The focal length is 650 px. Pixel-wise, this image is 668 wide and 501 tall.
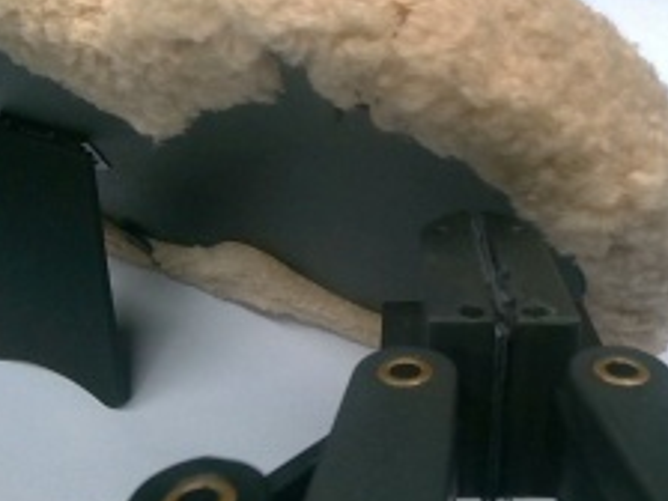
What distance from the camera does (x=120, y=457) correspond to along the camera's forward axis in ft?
0.65

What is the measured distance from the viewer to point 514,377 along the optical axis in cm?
8.0

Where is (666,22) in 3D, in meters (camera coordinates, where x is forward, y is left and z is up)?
(0.329, -0.182, 0.125)

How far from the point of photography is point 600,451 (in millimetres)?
63

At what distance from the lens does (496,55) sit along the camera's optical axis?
112 mm

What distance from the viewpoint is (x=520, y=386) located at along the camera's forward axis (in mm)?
80

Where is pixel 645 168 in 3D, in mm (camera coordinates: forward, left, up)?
(117, -60, 16)

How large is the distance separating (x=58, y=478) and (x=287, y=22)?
14.7cm

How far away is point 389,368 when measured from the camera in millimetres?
74

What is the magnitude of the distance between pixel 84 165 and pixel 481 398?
15.6 centimetres

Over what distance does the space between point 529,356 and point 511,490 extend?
0.02 m

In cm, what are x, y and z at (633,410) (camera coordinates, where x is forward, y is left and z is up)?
(6.3, -3.1, -1.6)

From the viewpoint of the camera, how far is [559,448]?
7.9 centimetres

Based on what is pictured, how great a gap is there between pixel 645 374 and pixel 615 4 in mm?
341

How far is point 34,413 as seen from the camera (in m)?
0.21

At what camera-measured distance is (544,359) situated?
79mm
